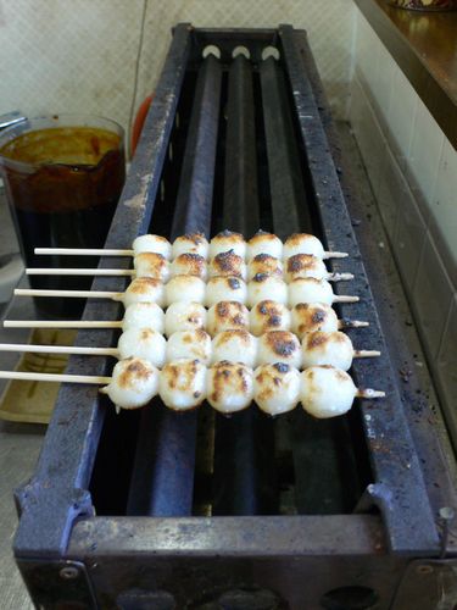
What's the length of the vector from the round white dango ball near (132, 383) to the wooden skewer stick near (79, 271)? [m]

0.095 m

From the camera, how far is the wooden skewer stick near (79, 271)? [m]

0.542 m

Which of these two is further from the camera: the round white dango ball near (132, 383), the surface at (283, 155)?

the surface at (283, 155)

